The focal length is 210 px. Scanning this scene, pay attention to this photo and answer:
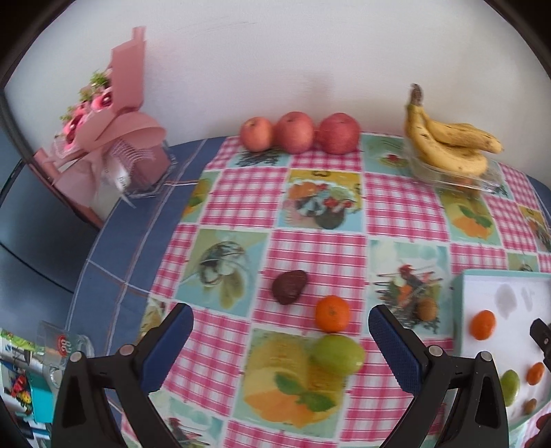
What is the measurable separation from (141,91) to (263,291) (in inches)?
16.08

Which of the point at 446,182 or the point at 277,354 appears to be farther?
the point at 446,182

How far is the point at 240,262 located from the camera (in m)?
0.274

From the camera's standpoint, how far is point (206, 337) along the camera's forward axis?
22.9cm

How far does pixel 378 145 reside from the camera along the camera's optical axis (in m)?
0.344

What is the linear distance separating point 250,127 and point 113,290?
397 mm

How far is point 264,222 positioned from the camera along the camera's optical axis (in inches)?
11.59

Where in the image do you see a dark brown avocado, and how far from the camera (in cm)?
(289, 287), 21.8 cm

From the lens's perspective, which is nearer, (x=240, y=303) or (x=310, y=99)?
(x=240, y=303)

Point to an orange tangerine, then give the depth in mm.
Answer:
(332,314), 191 mm

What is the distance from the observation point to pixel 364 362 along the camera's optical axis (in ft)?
0.606

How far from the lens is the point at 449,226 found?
228 millimetres

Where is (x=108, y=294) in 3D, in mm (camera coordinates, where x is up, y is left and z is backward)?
(-97, 318, -291)

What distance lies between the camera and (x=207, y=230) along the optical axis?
311mm

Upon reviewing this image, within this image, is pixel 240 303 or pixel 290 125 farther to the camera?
pixel 290 125

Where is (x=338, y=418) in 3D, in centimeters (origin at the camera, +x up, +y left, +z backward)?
(-18.4, -6.1, -15.8)

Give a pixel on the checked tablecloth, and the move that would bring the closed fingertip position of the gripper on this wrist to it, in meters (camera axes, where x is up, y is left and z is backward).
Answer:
(320, 248), offset (0.027, -0.052, -0.130)

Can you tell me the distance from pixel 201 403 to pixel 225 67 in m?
0.557

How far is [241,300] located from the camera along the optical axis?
0.247 meters

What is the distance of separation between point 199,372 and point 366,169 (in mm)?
384

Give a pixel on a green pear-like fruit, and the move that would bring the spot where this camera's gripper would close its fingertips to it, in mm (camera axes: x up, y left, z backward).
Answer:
(338, 354), offset (-67, -54, -38)
